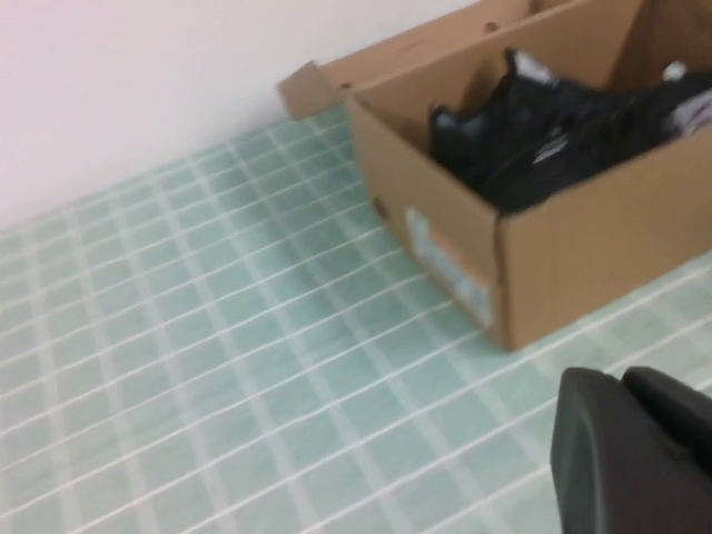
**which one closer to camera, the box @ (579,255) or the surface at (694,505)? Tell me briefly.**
Should be the surface at (694,505).

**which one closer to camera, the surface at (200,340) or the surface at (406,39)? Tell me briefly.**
Should be the surface at (200,340).

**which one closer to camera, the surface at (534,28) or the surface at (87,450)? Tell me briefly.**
Should be the surface at (87,450).

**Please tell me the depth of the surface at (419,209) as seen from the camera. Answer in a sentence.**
The camera is 481 millimetres from the surface at (419,209).

